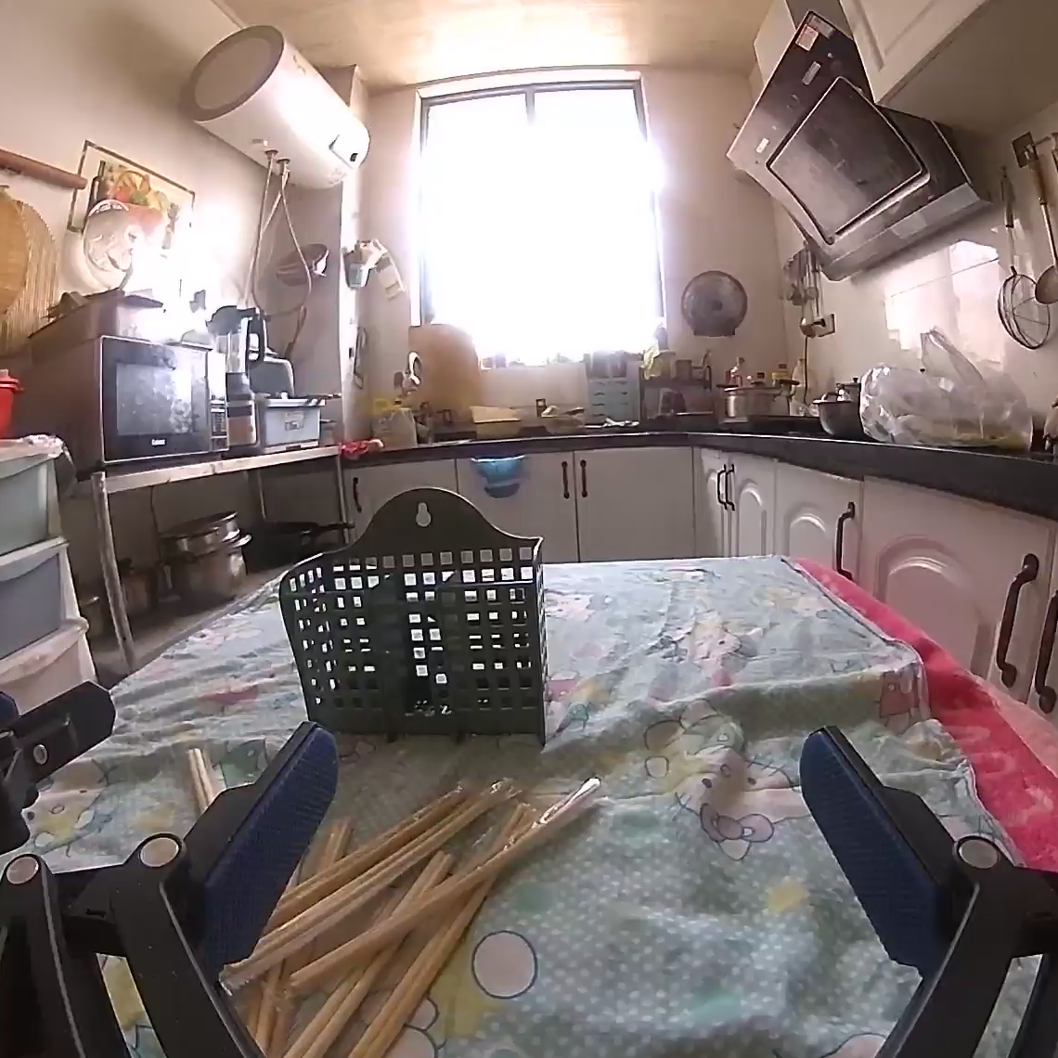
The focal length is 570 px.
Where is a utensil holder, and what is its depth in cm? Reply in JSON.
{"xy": [419, 633], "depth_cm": 37.0}
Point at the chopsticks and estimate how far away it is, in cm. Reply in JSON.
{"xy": [364, 886], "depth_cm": 22.0}
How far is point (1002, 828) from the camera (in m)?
0.215
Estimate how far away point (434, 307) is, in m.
2.427
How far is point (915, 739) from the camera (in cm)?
31.6
